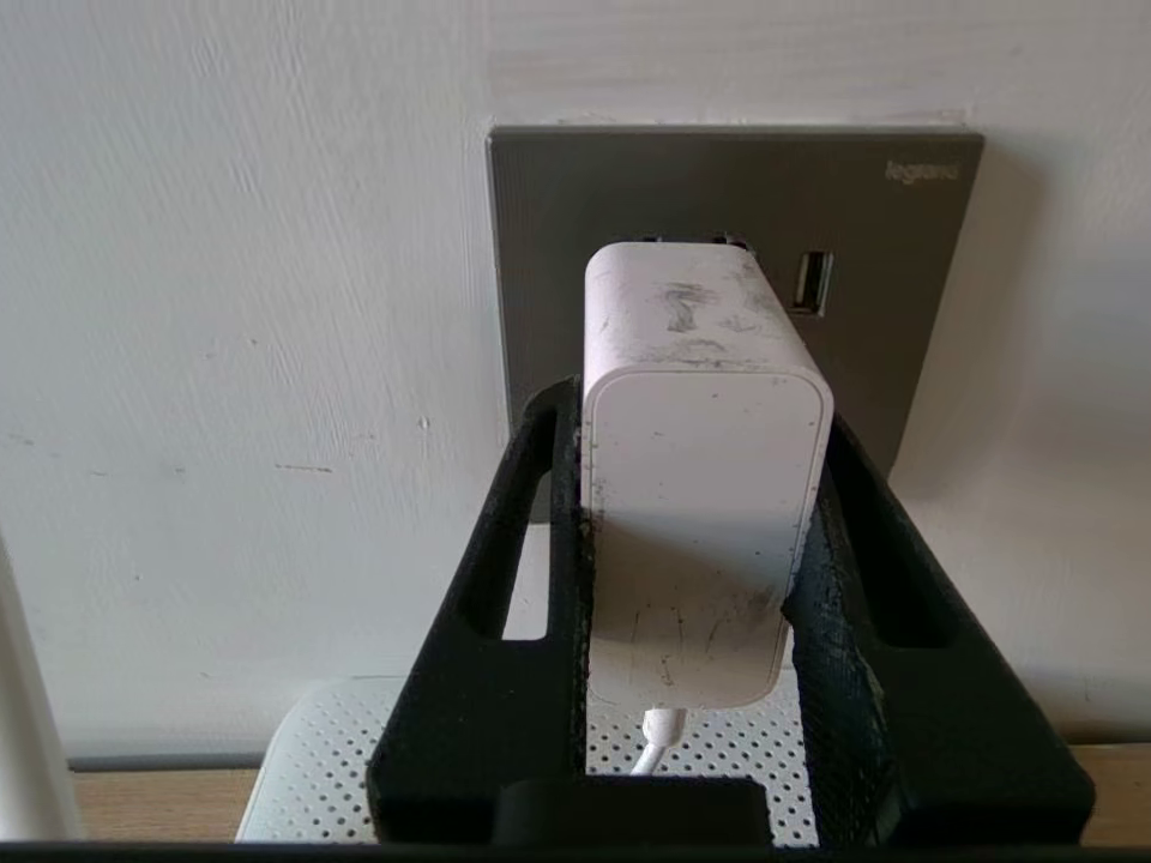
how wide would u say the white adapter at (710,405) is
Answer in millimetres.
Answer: 28 millimetres wide.
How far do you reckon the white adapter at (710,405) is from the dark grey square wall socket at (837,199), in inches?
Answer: Roughly 2.9 inches in a straight line.
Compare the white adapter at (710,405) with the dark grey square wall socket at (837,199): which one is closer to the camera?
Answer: The white adapter is closest.
